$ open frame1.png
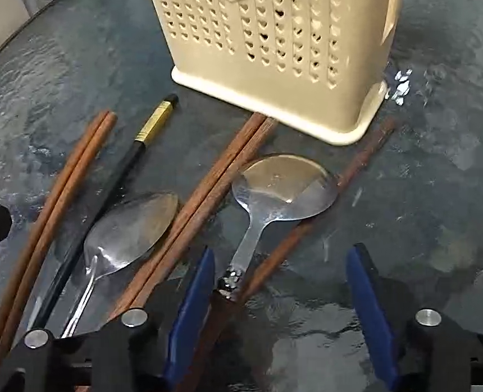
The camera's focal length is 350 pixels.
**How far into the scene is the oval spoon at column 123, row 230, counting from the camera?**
15.1 cm

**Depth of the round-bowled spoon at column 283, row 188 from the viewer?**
15.9 cm

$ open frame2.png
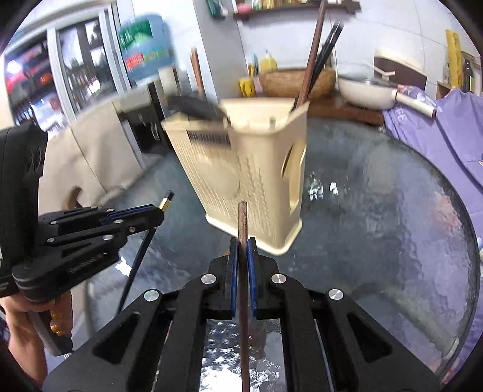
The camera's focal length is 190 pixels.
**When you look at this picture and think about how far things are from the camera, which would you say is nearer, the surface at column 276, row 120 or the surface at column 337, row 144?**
The surface at column 276, row 120

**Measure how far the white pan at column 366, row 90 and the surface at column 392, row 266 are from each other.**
65.0 cm

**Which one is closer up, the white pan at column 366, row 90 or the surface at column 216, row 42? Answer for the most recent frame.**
The white pan at column 366, row 90

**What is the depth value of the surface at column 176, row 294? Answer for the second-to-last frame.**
9.4 cm

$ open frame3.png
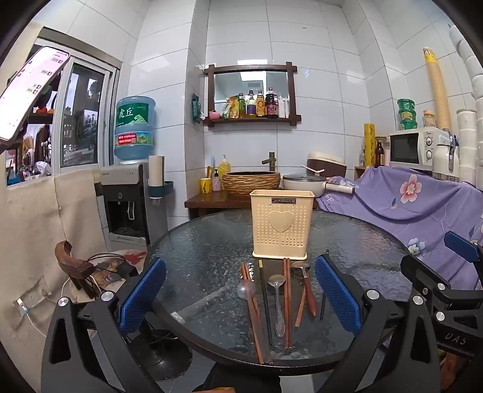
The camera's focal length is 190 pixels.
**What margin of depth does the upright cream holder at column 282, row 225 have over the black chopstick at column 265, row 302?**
12.5 cm

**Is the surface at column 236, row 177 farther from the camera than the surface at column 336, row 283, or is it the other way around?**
The surface at column 236, row 177

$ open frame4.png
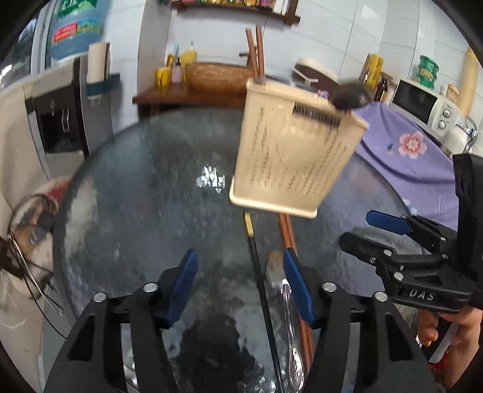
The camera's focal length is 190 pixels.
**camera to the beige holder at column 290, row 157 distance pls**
19.9 cm

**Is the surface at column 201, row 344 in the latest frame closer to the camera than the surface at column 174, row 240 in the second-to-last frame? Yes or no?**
Yes

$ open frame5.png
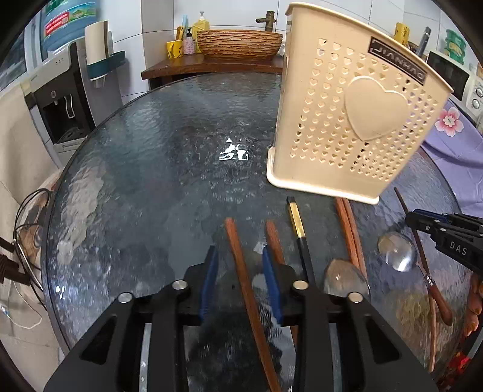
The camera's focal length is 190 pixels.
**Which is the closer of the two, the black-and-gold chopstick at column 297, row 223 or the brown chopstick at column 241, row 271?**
The brown chopstick

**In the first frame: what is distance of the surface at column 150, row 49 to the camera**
25.2 cm

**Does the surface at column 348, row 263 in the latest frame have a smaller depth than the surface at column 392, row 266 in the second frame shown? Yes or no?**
Yes

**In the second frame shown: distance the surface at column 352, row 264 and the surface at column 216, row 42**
111.2 cm

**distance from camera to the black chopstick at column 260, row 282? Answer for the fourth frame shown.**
18.2 cm

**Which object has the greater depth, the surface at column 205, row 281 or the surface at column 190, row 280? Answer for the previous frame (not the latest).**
The surface at column 205, row 281

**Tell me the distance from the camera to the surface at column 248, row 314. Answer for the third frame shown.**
25.6 cm

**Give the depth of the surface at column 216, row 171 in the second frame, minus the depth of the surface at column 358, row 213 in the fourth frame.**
-12.1 cm

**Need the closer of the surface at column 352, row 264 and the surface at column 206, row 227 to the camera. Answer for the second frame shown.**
The surface at column 352, row 264

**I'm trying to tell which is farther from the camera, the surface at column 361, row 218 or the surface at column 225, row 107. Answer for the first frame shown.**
The surface at column 225, row 107

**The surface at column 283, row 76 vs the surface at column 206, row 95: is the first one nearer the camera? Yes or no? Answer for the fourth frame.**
No

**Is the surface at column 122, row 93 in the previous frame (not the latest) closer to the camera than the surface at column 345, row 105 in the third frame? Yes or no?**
Yes

